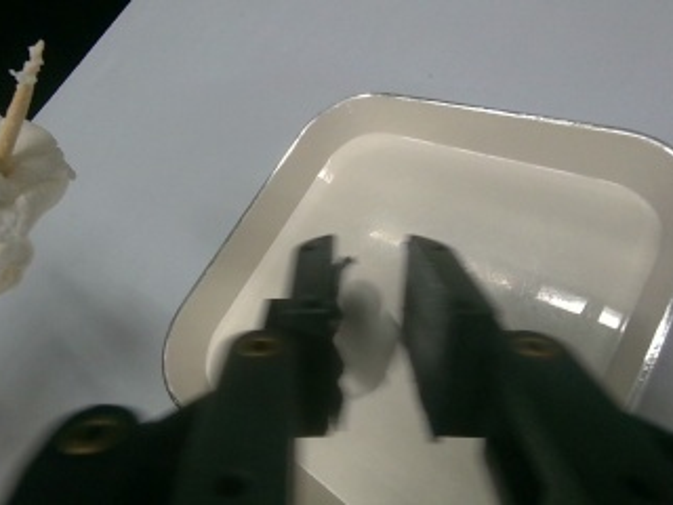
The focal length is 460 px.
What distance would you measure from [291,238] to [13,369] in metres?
0.178

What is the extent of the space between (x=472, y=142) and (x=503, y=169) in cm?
1.7

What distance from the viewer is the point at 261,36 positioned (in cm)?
29.9

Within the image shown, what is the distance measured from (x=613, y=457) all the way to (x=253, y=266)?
16.6cm

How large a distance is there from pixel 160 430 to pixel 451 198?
143mm

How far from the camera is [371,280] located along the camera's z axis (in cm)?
17.7

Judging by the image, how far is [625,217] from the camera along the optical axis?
14.8 centimetres

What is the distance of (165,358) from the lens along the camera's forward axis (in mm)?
178

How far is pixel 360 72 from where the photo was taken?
0.240m

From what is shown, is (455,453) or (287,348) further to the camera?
(455,453)

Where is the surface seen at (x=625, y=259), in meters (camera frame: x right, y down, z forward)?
(0.089, 0.002, 0.143)

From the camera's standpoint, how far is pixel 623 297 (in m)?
0.138

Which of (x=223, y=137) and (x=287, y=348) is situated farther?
(x=223, y=137)

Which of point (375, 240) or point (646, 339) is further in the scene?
point (375, 240)

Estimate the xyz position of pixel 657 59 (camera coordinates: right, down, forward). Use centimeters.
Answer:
(12.0, -7.2, 17.2)

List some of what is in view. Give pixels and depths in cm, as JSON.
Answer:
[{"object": "white tray", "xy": [619, 200], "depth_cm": 15.1}]

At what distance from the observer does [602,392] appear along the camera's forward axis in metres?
0.063

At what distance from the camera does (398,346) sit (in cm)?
16.0
